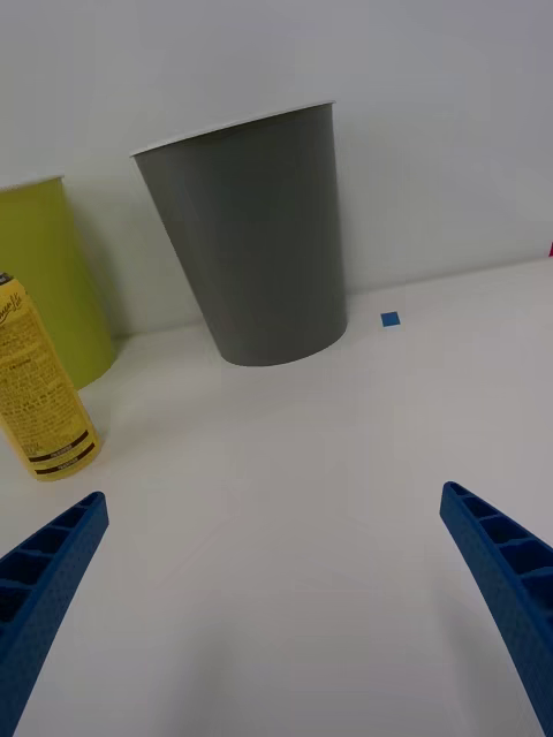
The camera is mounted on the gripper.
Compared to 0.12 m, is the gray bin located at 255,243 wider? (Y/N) Y
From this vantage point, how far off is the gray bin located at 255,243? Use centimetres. ~41.9 cm
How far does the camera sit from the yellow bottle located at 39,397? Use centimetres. ~34.8 cm
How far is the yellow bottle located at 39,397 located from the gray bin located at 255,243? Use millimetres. ~226 mm
